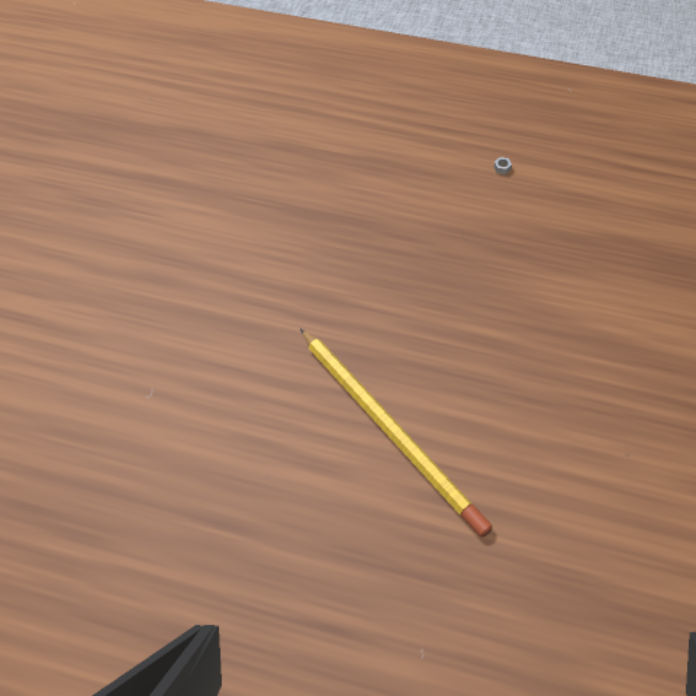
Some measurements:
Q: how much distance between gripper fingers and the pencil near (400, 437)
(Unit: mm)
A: 241 mm.
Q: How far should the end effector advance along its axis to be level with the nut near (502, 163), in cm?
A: 37.2 cm.
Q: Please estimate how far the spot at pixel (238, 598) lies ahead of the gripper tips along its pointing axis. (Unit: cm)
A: 19.0 cm.
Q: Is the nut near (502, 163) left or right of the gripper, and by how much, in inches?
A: 1.2 in right.
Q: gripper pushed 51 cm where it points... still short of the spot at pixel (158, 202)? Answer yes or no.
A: No.
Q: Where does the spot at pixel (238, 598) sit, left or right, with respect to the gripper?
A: Left.
